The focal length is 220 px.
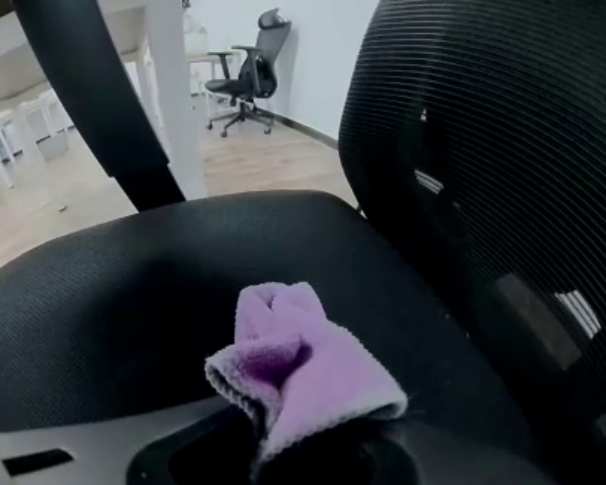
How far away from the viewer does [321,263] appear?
6.42 inches

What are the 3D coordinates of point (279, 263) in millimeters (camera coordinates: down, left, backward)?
(14, 16, -155)

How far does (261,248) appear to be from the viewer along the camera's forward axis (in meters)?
0.161

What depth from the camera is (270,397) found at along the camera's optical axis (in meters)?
0.075

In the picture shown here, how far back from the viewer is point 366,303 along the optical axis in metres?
0.148

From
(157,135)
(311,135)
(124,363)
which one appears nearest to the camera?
(124,363)

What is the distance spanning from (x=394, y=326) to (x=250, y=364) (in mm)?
103

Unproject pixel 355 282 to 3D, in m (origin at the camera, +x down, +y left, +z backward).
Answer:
(0.028, -0.038, -0.159)

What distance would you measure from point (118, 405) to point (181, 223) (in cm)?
13.2

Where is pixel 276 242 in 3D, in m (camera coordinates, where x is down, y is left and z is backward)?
(0.000, 0.019, -0.168)

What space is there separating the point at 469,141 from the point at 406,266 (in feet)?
0.356

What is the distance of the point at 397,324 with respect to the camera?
142 mm

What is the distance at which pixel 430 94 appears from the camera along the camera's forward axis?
0.129 m

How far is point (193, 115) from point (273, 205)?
0.290 m

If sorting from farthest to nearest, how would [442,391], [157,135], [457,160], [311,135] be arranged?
[311,135]
[157,135]
[457,160]
[442,391]

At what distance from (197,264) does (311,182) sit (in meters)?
1.212

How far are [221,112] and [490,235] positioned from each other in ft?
9.328

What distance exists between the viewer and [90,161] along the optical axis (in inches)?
58.86

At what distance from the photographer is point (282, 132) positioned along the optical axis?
1.994m

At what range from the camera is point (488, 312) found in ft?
0.472

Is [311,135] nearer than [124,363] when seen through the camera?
No

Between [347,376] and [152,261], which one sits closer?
[347,376]

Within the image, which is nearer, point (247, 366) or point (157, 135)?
point (247, 366)
